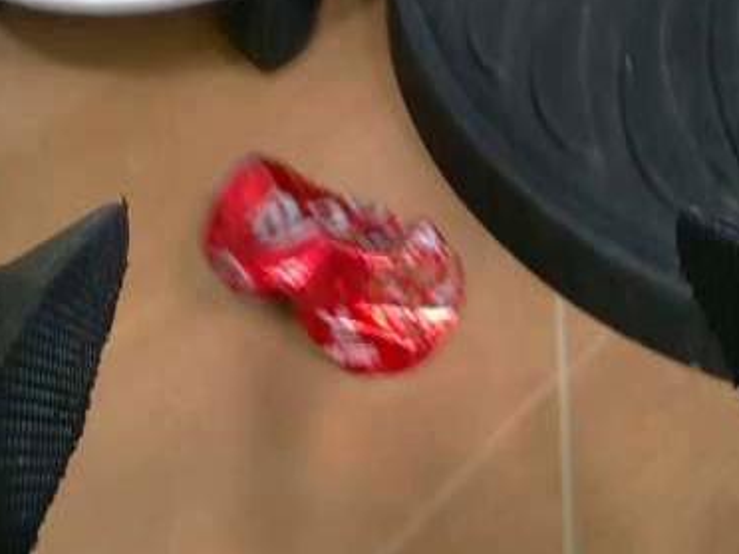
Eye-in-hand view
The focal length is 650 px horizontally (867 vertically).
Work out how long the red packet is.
Tip to tip, the red packet measures about 4.6 inches.
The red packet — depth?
The red packet sits 10.8 inches from the camera.
